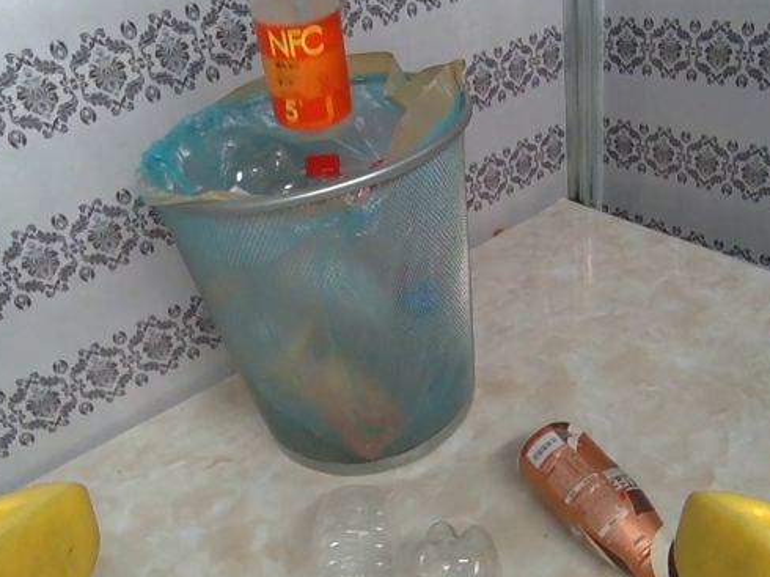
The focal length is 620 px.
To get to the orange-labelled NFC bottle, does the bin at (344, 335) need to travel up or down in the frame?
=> up
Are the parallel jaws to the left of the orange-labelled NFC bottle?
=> no
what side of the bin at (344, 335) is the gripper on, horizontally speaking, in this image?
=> right
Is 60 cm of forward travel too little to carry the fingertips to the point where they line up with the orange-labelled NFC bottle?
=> no
